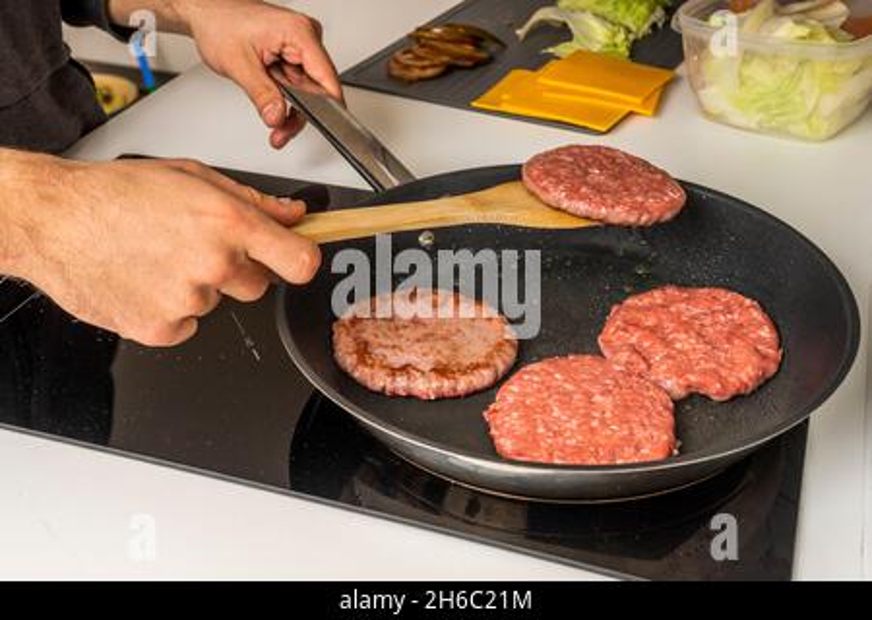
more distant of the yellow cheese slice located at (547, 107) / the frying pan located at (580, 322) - the yellow cheese slice
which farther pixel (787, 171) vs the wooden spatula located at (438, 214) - pixel (787, 171)
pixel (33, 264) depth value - 0.824 meters
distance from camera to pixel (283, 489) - 0.823 meters
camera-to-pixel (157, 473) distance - 0.839 meters
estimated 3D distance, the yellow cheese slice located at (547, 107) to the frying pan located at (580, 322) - 0.272 meters
